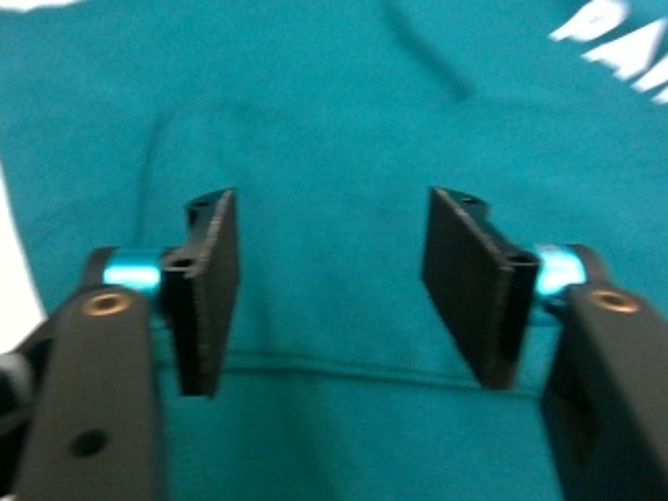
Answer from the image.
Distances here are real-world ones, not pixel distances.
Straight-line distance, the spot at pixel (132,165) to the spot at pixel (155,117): 26 mm.
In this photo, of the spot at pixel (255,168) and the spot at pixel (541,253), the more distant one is the spot at pixel (255,168).
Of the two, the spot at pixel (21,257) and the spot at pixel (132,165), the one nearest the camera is the spot at pixel (21,257).
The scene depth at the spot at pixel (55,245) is 140 mm.
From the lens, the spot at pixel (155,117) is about 175 mm away.
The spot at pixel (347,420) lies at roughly 124 mm from the camera.
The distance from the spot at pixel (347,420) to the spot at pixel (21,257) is 113 mm.
